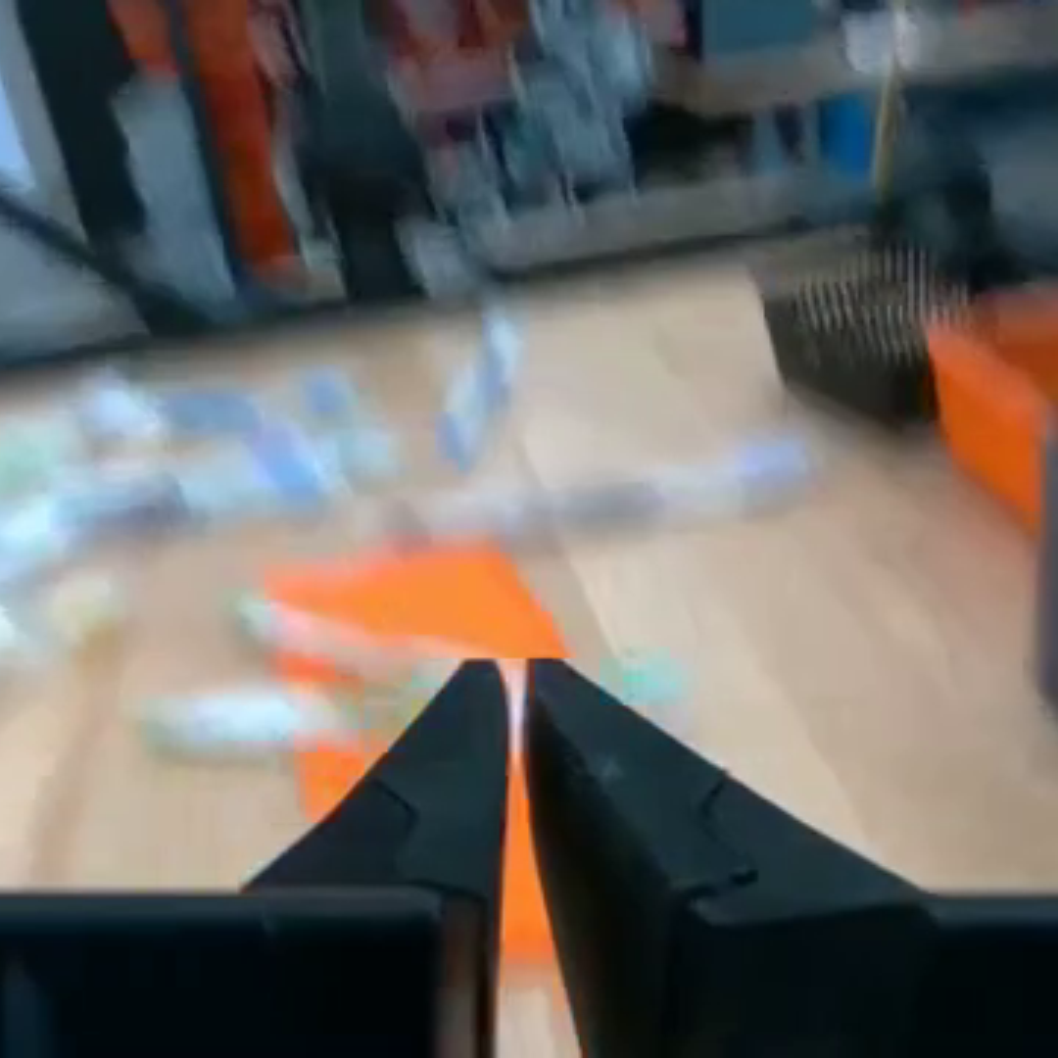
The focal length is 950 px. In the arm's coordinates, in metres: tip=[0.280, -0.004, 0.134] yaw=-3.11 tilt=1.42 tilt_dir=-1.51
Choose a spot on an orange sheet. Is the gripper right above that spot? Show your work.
Orange sheet: pixel (448, 592)
Going straight down, the gripper lands: below the picture
Gap right in the picture ≈ -0.021 m
Gap up in the picture ≈ 0.227 m
Picture right, in the arm's axes = (cos(yaw), sin(yaw)) = (cos(-3.11), sin(-3.11)) = (-1.000, -0.032)
Picture up, in the arm's axes = (-sin(yaw), cos(yaw)) = (0.032, -1.000)
Move = gap right × picture right + gap up × picture up = -0.021 × (-1.000, -0.032) + 0.227 × (0.032, -1.000) = (0.028, -0.226) m
Goal = tip + move = (0.280, -0.004) + (0.028, -0.226) = (0.308, -0.230) m
Distance to move = √(0.028² + (-0.226)²) = 0.228 m
Lined up (within 0.02 m)? 0.228 ≥ 0.02, so no
